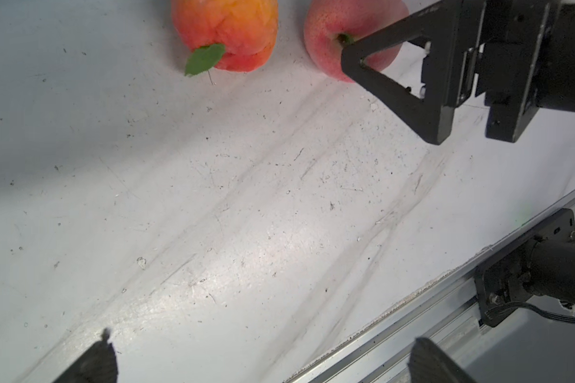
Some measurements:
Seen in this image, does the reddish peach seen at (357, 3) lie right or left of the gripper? Right.
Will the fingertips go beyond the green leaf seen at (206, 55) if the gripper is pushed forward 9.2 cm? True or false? False.
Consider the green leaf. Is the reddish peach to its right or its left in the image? Right.
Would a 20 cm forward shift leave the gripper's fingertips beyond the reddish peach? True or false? True.
